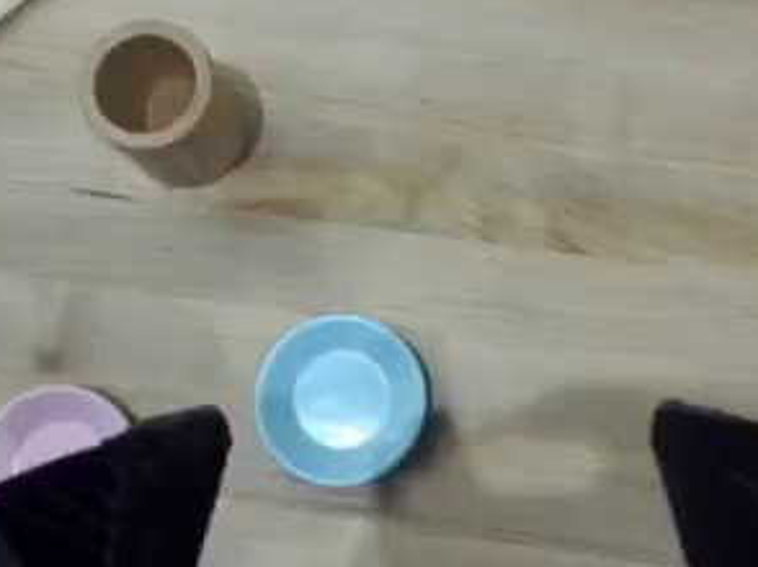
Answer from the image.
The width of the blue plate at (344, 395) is 7.9 cm.
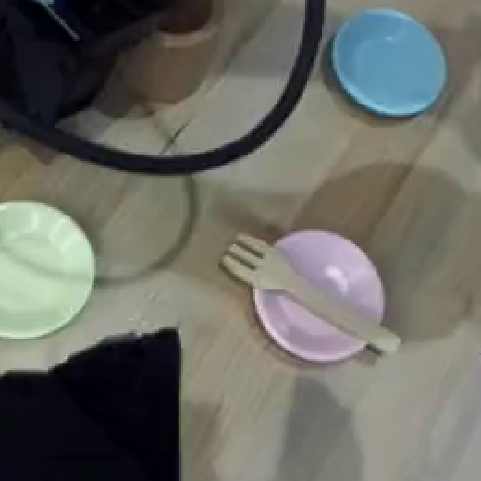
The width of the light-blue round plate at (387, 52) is 7.8 cm.
